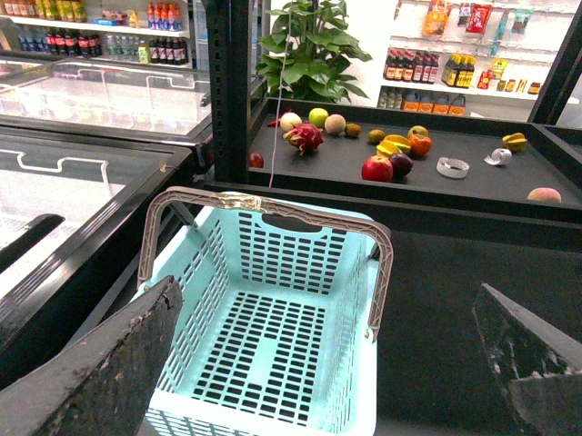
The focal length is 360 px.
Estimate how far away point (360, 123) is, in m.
1.594
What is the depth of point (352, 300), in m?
0.531
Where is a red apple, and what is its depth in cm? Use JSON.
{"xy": [376, 168], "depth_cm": 111.1}
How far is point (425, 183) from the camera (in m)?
1.175
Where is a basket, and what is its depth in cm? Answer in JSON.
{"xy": [271, 358], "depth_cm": 59.1}
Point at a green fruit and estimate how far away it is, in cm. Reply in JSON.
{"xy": [318, 115], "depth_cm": 148.9}
